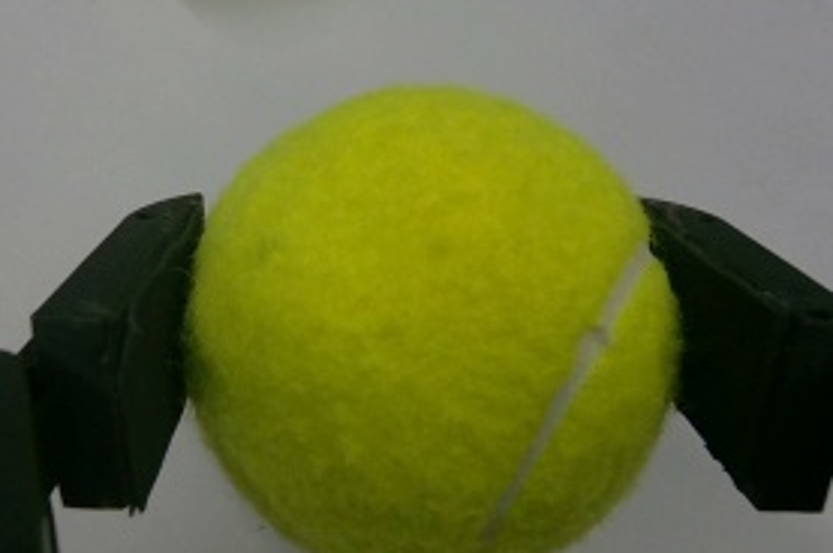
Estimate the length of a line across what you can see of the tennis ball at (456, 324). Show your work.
Real size ≈ 5.9 cm
Edge pixels: (187, 324), (675, 324)
Size in the image = 675 - 187 = 488 px
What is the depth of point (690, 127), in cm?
23.7
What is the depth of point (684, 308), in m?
0.08
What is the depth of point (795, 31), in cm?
26.7
